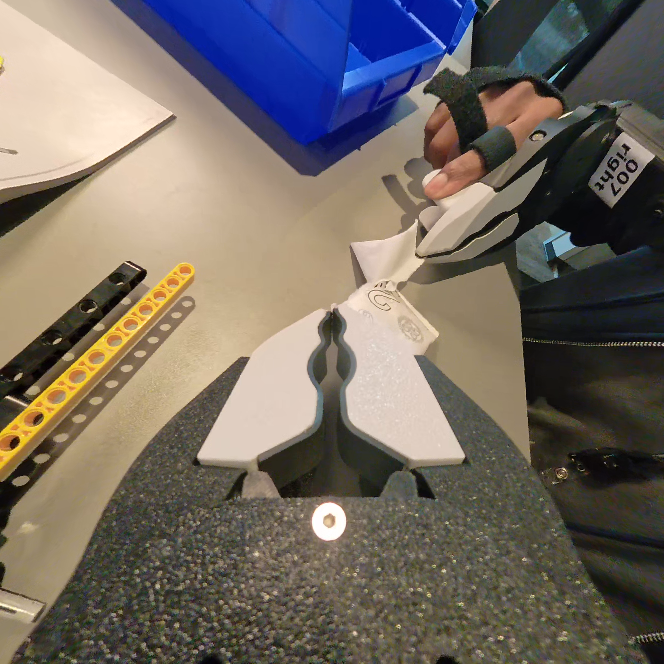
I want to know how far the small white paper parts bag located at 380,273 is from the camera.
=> 179 mm
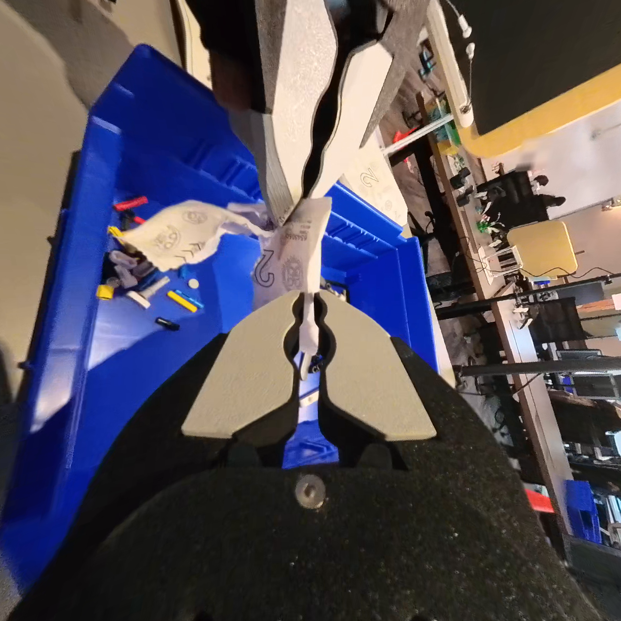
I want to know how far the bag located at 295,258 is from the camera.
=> 145 mm
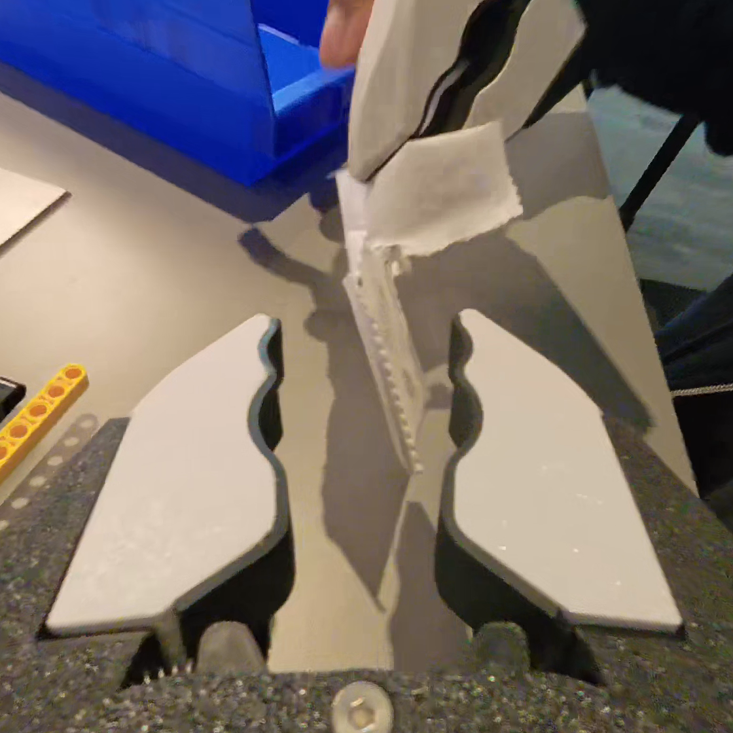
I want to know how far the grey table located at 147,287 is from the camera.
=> 234 mm
